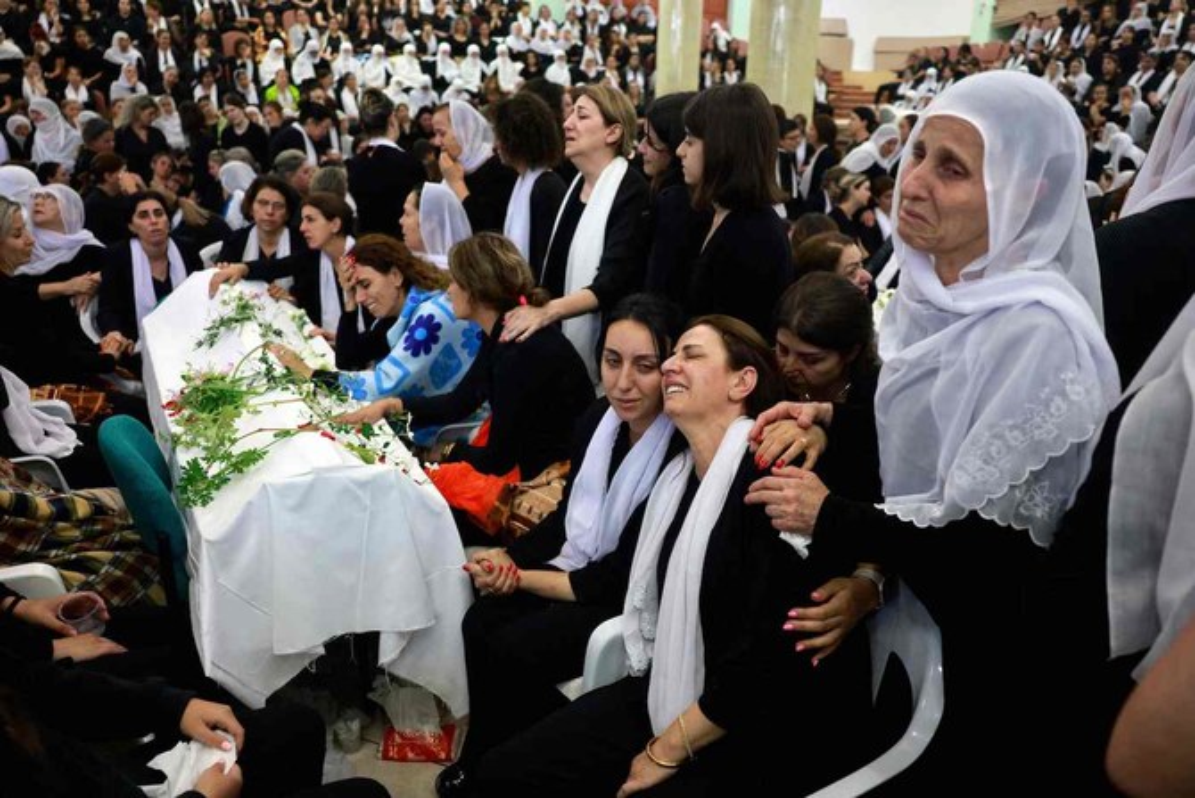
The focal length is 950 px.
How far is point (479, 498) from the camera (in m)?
2.971
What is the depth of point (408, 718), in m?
2.748
